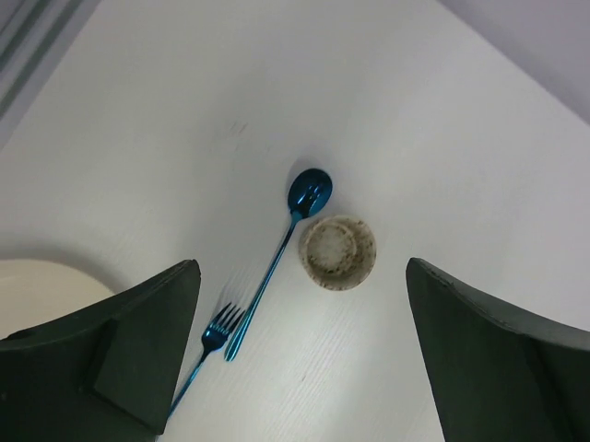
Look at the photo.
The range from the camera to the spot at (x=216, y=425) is 354mm.
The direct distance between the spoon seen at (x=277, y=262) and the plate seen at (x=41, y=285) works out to 214mm.
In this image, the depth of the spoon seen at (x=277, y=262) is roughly 362mm.
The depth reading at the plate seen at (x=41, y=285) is 321mm.
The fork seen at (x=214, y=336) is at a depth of 351mm.
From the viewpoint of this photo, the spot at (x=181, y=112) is 341mm away.
